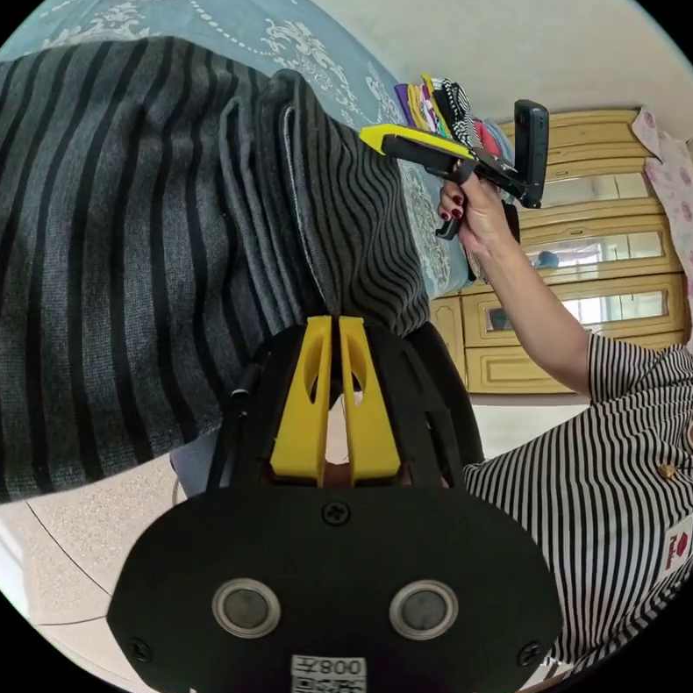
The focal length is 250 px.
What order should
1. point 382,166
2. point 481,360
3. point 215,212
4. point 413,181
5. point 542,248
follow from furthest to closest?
1. point 481,360
2. point 542,248
3. point 413,181
4. point 382,166
5. point 215,212

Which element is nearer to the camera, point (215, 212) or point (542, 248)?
point (215, 212)

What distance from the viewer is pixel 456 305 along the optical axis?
192.9 cm

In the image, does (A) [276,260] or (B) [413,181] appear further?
(B) [413,181]

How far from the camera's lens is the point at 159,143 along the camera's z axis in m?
0.121

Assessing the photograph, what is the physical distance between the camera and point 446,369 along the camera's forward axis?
18.99 inches

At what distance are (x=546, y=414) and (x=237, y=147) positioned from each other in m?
2.431

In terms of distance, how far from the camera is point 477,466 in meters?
0.377

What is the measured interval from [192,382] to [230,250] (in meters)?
0.112

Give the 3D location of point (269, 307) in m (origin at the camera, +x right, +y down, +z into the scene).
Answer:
(-0.069, -0.035, 0.211)

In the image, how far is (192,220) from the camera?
160 mm

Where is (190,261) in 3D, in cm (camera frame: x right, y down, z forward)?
(-11.7, -6.2, 15.6)

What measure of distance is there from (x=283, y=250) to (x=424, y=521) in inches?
8.61

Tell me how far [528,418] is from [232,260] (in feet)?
7.808

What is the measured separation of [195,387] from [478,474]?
40.9cm

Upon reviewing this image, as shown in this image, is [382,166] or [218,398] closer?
[218,398]

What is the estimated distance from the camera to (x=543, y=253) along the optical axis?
1.402m

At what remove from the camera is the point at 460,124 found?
687 millimetres

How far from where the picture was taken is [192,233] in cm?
16.0

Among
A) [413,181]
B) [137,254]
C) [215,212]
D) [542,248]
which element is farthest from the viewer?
[542,248]

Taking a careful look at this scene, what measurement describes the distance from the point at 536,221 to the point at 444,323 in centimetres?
112.7

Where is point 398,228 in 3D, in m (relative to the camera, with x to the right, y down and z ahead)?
(0.092, -0.203, 0.391)

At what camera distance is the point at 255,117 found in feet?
0.544
